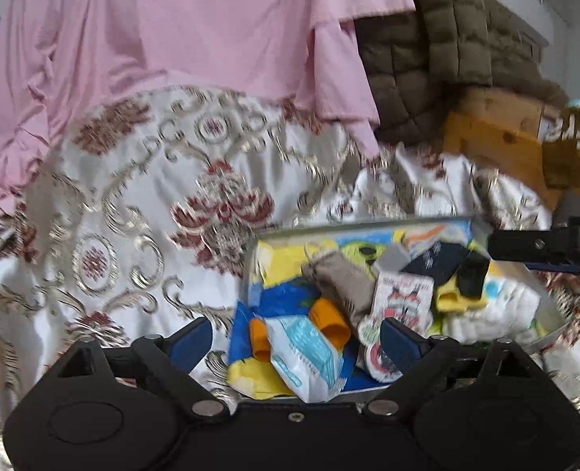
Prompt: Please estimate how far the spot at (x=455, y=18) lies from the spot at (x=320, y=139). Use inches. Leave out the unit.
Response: 15.7

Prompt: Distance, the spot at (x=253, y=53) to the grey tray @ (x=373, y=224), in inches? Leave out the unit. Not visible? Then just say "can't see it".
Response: 25.1

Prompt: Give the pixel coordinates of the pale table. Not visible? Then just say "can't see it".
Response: can't see it

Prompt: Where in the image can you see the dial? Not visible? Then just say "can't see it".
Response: can't see it

